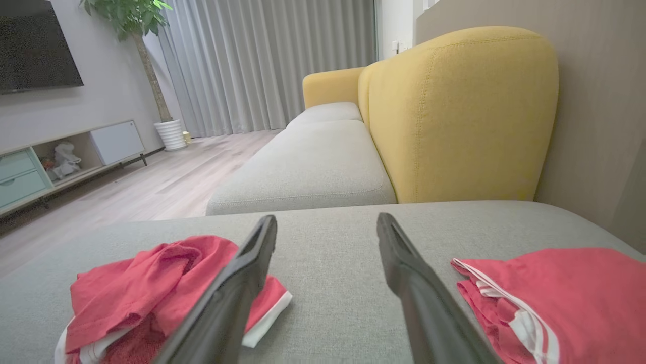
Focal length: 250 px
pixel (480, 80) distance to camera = 1.6 feet.
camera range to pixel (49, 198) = 6.8 feet.
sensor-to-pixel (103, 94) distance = 8.6 feet.
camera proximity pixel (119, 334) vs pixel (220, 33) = Pixel (119, 334).
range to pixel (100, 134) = 7.2 feet.
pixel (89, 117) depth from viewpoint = 8.0 feet.
